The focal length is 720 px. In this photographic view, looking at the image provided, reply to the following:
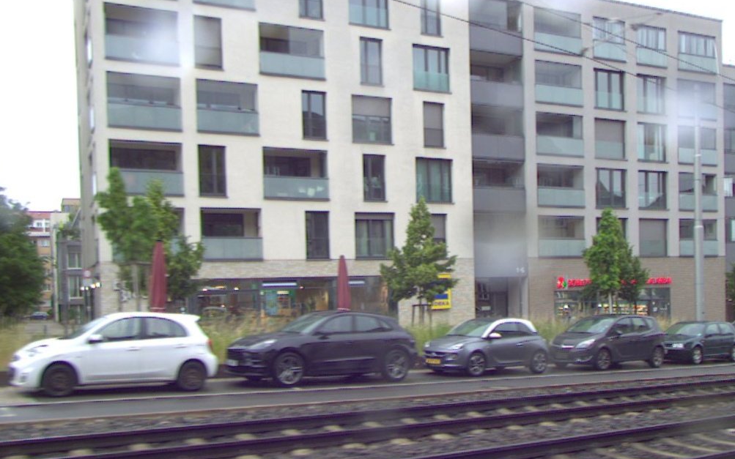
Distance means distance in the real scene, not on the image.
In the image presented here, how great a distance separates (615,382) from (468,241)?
2521 centimetres

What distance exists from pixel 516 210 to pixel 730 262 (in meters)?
11.8

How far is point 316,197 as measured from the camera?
3628 centimetres

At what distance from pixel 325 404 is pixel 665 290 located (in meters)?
40.2

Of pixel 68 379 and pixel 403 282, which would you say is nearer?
pixel 68 379

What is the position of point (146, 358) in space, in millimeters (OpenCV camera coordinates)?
(-4256, 2377, 13689)

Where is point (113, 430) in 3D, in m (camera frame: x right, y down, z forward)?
(-2.93, 2.24, 8.17)

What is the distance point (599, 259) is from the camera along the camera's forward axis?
1094 inches

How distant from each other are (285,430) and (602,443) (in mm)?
3901

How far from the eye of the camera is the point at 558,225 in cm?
4514

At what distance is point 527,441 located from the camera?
7.55 m

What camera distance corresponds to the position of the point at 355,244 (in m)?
37.0

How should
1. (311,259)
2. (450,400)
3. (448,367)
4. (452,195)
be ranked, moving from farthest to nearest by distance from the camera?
(452,195)
(311,259)
(448,367)
(450,400)

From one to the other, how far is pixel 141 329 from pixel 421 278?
17.6 metres

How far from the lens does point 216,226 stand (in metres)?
38.9

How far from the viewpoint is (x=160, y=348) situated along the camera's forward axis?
545 inches

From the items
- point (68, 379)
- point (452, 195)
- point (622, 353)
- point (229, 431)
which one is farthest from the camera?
point (452, 195)

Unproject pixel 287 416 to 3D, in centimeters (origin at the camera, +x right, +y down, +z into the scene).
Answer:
(-107, 239, 941)

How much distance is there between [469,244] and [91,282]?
19.7 meters

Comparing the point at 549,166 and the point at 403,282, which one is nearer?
the point at 403,282

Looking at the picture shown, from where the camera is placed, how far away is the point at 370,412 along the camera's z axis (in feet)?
33.6

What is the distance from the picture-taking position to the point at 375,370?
54.4ft

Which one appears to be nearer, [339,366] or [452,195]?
[339,366]
